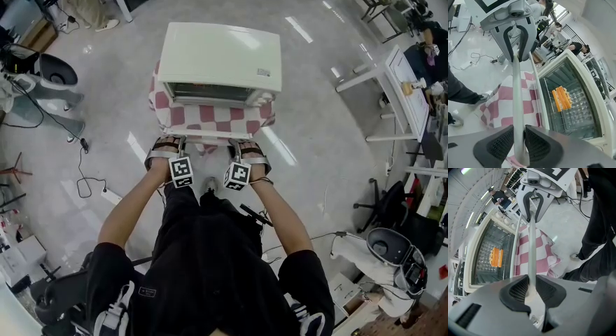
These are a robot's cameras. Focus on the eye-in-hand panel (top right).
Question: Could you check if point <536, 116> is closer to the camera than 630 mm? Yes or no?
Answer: yes

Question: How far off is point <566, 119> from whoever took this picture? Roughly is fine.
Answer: approximately 386 mm

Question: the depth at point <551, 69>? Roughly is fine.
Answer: approximately 332 mm

